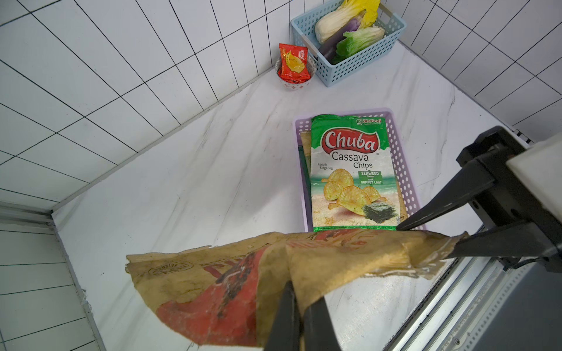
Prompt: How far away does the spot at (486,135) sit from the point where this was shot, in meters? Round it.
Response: Around 0.17 m.

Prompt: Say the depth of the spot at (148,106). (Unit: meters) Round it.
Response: Around 0.46 m.

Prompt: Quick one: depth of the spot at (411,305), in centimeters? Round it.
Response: Around 43 cm.

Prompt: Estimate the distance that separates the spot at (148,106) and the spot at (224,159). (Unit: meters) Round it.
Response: Around 0.20 m.

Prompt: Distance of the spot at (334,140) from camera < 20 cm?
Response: Nope.

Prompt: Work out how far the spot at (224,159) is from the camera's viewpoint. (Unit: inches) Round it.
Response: Around 21 in.

